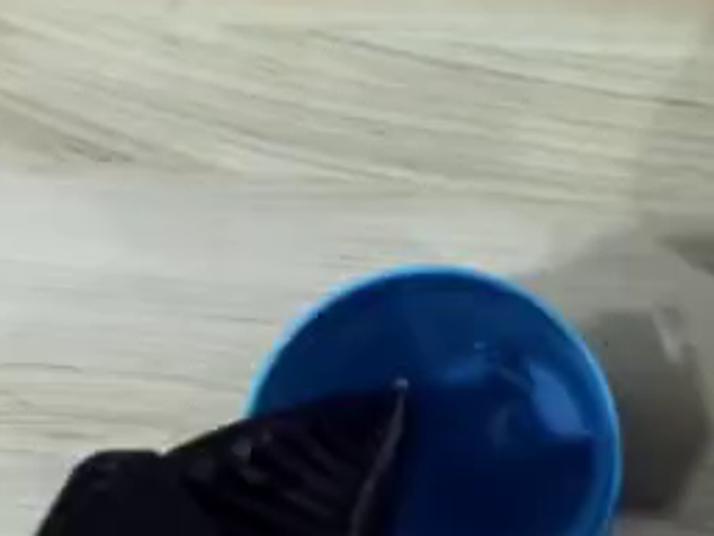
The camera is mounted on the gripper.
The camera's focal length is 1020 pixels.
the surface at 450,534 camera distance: 23.8 cm.
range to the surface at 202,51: 34.2 cm.
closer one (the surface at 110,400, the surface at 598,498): The surface at 598,498.
